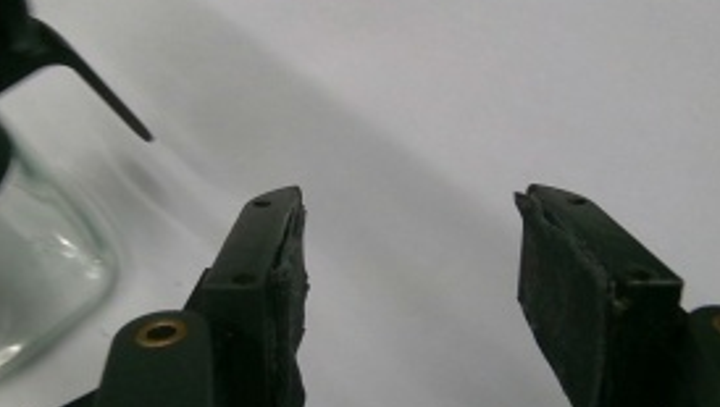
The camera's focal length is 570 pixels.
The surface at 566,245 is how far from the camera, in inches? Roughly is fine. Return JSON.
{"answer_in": 3}
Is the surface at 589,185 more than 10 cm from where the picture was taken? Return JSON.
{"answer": true}
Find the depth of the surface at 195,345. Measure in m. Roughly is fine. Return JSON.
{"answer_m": 0.07}
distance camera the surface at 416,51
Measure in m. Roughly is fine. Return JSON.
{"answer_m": 0.24}
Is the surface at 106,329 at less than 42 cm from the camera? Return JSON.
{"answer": true}
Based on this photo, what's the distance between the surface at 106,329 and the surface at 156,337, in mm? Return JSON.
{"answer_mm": 133}
